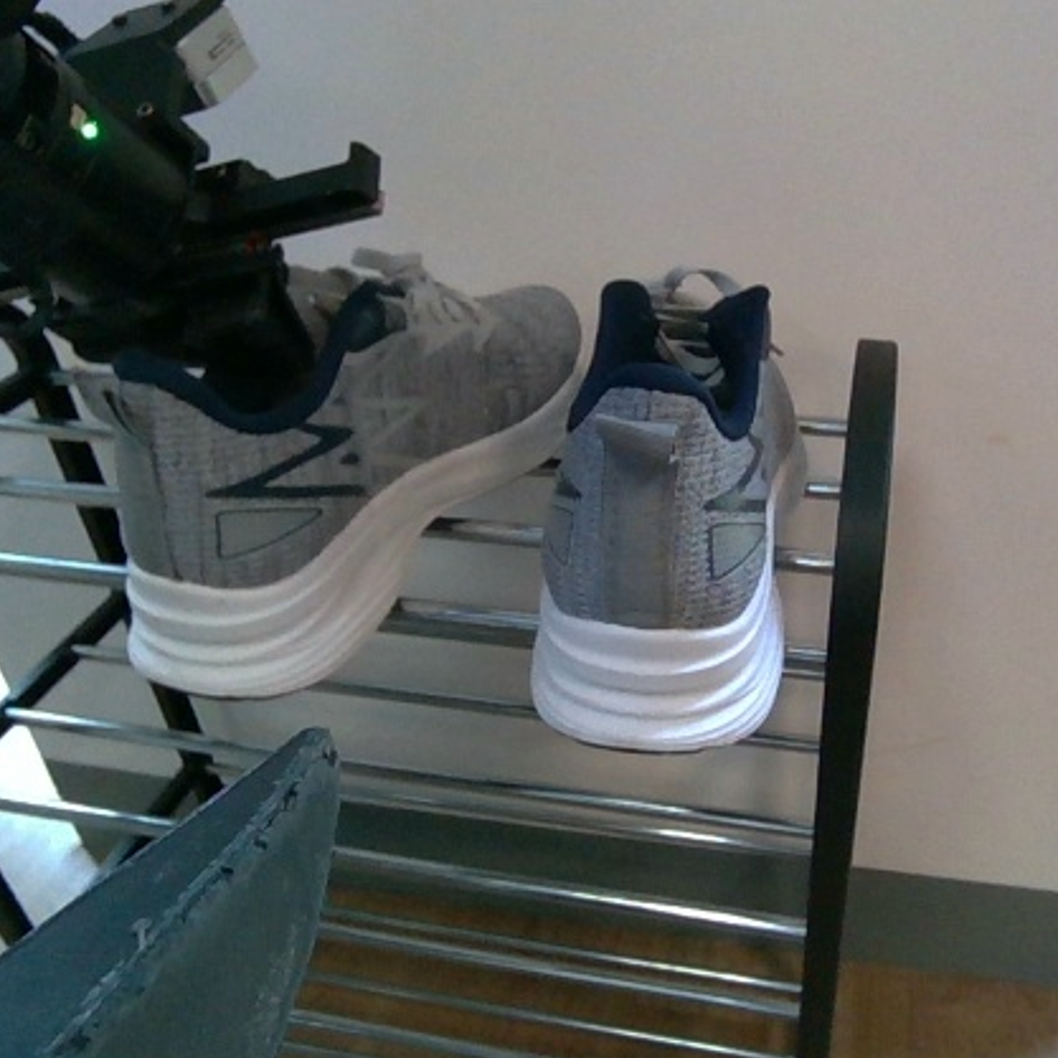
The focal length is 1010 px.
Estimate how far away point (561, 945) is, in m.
0.859
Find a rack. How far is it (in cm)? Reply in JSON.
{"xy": [605, 955], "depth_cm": 82.8}
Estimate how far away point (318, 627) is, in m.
0.338
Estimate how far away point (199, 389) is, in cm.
31.0
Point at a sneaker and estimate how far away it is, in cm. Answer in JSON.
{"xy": [272, 523], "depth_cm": 32.6}
